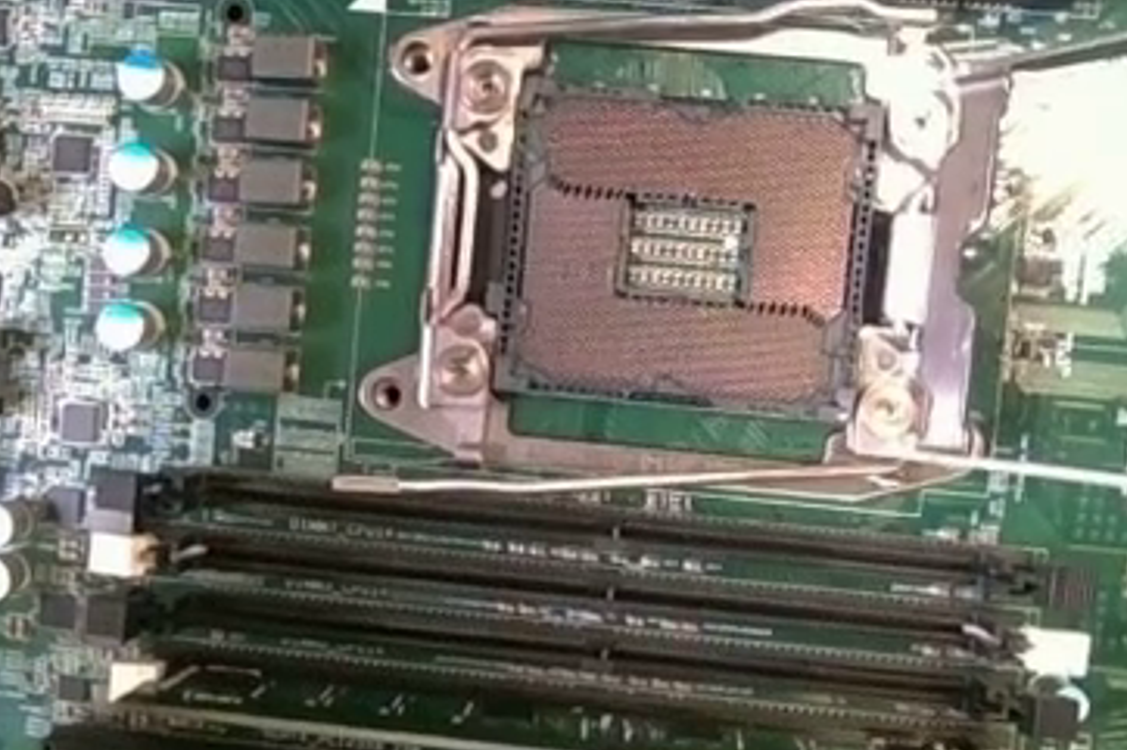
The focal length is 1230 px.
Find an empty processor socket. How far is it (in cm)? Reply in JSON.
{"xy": [702, 247], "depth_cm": 20.2}
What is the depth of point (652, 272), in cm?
20.3
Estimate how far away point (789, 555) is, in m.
0.202
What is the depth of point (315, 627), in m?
0.209
